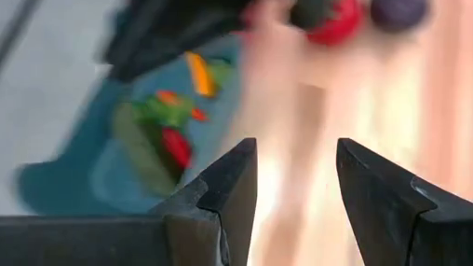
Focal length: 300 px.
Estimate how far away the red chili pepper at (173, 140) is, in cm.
31.4
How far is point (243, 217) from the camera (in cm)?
7.9
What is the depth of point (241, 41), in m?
0.35
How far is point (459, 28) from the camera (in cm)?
32.8
